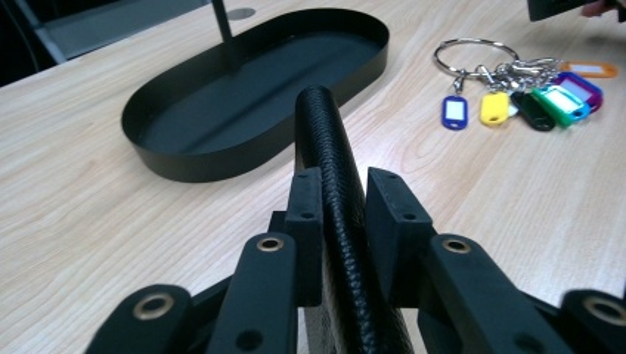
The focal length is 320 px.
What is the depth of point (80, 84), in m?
0.38
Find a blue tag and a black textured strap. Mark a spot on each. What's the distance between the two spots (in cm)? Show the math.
Blue tag: pixel (455, 103), depth ≈ 29.4 cm
Black textured strap: pixel (366, 329), depth ≈ 7.6 cm
Offset in the image plane ≈ 15.7 cm
Depth offset = 29.4 − 7.6 = 21.8 cm
Total distance = √(offset in the image plane² + depth offset²) = √(15.7² + 21.8²) = 26.9 cm
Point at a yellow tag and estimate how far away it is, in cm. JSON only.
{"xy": [493, 106], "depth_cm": 28.3}
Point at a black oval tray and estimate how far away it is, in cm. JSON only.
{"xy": [207, 117], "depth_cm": 31.5}
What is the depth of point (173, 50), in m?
0.43
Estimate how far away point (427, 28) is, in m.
0.41
